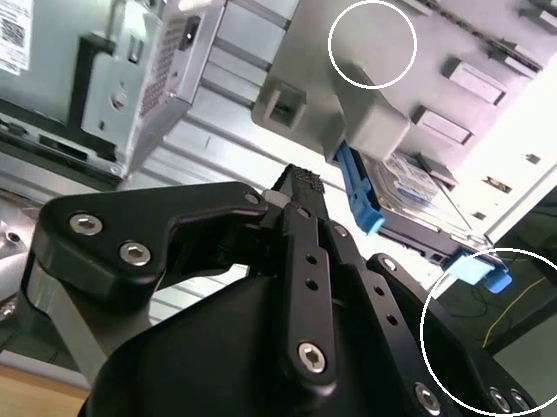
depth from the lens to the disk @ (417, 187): 0.277 m
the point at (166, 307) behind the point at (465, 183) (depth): 0.125 m
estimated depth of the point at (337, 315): 0.088 m
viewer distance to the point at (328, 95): 0.327 m
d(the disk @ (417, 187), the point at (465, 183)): 0.139 m
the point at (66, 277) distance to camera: 0.067 m
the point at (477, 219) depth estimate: 0.403 m
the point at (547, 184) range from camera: 0.373 m
